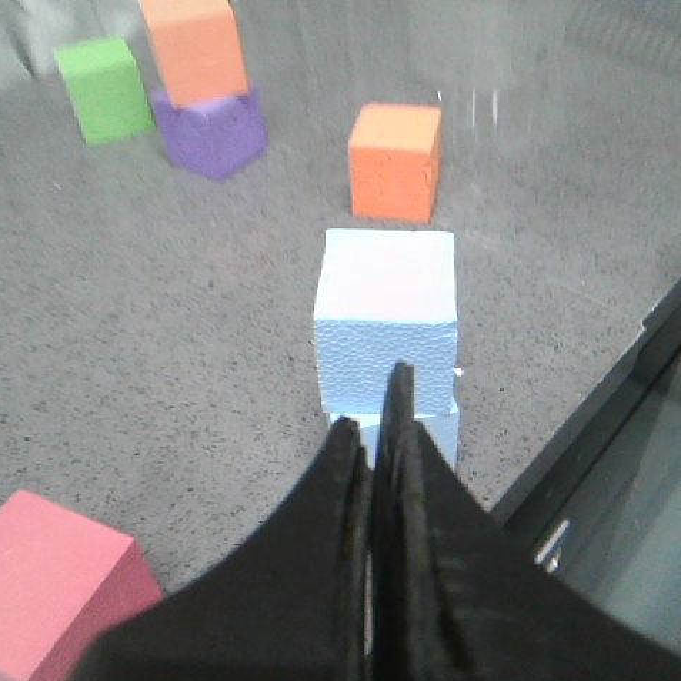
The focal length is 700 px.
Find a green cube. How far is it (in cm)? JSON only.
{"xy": [100, 70], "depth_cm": 58.6}
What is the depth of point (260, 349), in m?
0.436
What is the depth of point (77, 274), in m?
0.494
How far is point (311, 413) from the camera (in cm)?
39.8
